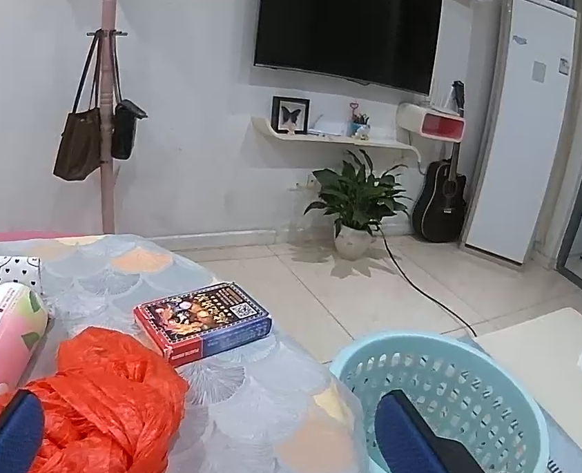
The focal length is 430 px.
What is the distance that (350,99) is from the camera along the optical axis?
82.06 inches

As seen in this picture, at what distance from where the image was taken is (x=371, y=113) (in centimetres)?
217.5

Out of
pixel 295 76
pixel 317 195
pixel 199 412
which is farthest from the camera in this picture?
pixel 317 195

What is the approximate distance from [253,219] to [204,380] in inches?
72.93

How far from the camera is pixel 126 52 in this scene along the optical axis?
152.1cm

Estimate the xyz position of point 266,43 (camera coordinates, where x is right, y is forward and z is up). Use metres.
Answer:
(-0.075, 1.714, 0.838)

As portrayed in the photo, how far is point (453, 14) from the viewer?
7.039 feet

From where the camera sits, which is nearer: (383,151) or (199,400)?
(199,400)

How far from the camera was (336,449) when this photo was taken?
9.18 inches

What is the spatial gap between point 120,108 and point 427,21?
65.00 inches

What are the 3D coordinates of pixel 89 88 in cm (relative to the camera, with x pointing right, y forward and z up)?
(-72.3, 139.9, 57.5)

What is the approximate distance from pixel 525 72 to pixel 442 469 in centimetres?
267.3

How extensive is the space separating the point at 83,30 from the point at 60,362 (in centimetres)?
160.5

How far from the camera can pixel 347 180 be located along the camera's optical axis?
203.9cm

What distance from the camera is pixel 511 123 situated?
2.250m

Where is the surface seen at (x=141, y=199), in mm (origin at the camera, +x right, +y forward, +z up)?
(-653, 1803, 171)

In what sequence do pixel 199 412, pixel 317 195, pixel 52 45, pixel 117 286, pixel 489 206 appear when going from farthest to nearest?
pixel 489 206
pixel 317 195
pixel 52 45
pixel 117 286
pixel 199 412

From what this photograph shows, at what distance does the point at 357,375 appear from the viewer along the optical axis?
472mm

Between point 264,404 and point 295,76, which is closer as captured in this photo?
point 264,404

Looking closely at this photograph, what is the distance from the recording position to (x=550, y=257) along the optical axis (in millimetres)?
2607

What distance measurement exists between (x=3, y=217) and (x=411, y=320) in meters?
1.816

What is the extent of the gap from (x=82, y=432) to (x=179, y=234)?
6.011 feet

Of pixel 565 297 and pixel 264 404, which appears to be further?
pixel 565 297
